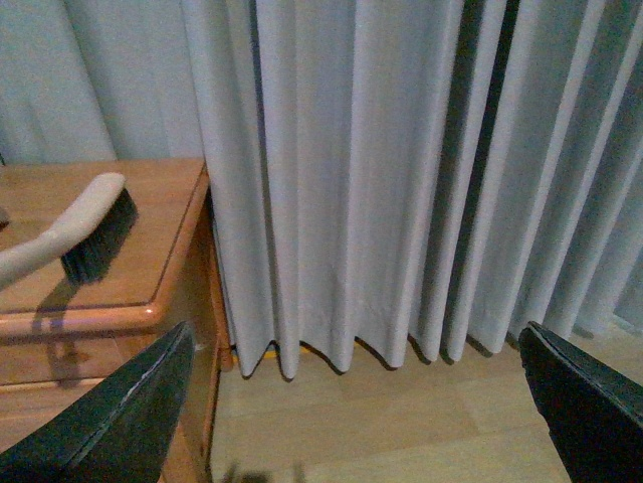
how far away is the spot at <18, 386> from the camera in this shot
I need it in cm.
41.1 cm
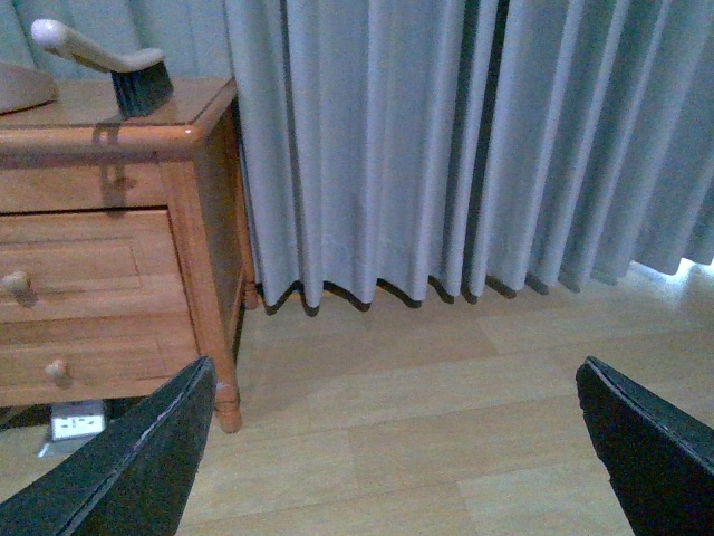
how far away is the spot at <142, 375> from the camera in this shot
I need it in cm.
65.1 cm
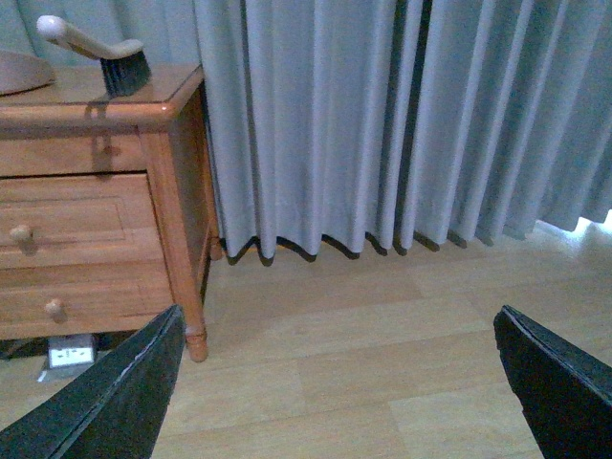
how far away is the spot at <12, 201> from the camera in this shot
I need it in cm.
53.9 cm
